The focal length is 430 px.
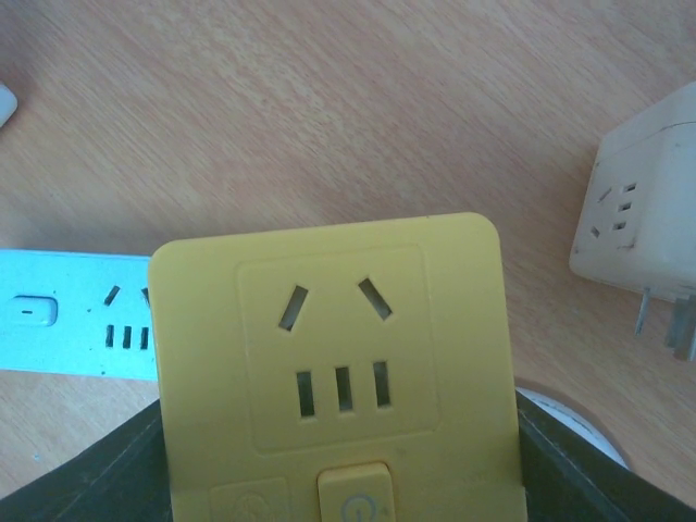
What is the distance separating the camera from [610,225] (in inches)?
5.48

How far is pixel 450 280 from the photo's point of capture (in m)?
0.07

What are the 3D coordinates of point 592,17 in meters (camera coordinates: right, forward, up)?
(0.102, 0.174, 0.099)

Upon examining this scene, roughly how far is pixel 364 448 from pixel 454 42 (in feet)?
0.55

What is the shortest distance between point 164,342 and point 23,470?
0.17m

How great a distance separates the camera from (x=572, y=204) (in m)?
0.17

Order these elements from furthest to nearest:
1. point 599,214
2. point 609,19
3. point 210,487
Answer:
point 609,19 → point 599,214 → point 210,487

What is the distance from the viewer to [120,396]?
17.7cm

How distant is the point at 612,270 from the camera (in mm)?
136

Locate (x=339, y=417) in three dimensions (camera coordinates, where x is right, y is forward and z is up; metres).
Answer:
(-0.001, 0.069, -0.026)

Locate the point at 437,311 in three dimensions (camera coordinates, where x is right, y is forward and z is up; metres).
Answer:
(0.015, 0.071, -0.009)

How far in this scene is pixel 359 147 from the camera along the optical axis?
0.18 meters

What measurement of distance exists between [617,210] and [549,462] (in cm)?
10.3

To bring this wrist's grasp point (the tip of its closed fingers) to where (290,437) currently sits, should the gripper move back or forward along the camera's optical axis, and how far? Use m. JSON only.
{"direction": "back", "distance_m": 0.027}

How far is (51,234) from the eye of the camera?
182 mm

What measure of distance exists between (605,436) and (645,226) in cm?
9.1

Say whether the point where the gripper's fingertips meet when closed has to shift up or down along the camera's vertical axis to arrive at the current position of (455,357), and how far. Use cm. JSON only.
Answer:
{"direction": "up", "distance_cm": 1.7}

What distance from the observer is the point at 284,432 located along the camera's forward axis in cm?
6.8

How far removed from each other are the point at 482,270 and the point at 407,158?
11.2 cm

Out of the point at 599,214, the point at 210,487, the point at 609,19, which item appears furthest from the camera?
the point at 609,19

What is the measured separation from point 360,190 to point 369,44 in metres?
0.06

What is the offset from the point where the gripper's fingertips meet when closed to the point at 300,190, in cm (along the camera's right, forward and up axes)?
(-1.9, 8.2, 6.1)

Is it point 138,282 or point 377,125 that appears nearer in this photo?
point 138,282

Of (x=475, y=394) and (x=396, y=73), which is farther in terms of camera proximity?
(x=396, y=73)

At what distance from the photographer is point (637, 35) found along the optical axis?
0.566 feet

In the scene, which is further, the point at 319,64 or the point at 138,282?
the point at 319,64

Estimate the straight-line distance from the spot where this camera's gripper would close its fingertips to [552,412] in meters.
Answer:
0.10
